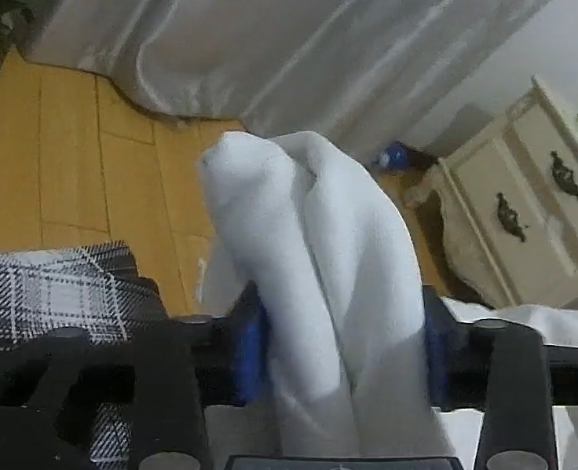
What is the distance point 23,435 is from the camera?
0.068 m

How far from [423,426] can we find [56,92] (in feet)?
3.481

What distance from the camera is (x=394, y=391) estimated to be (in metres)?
0.106

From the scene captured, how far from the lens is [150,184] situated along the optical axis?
1.064 meters

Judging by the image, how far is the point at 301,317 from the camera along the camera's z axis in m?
0.113

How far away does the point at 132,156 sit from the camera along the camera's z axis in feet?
3.516

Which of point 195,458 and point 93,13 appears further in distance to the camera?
point 93,13

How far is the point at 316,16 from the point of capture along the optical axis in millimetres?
1153

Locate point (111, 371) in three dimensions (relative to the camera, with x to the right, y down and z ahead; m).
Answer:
(-0.027, 0.021, 0.086)

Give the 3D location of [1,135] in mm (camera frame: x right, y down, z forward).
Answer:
(-476, -149, 881)

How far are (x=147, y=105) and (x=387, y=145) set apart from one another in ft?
2.080

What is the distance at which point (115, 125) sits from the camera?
108.3 cm

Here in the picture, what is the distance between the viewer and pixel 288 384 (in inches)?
4.36

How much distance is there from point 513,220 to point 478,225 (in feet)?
0.333

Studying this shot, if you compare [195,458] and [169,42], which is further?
[169,42]

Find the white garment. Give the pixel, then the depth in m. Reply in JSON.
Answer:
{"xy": [342, 263], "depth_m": 0.116}

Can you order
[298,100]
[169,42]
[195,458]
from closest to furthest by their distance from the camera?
[195,458] < [169,42] < [298,100]

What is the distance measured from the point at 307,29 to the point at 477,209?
651mm
